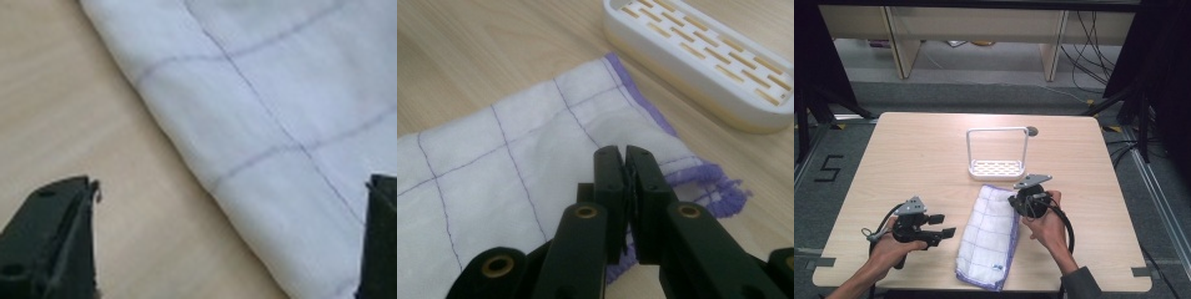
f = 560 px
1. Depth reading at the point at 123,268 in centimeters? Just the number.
14.9
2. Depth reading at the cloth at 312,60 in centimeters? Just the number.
21.5
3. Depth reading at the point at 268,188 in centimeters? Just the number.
17.7
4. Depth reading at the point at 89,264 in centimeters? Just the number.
9.5
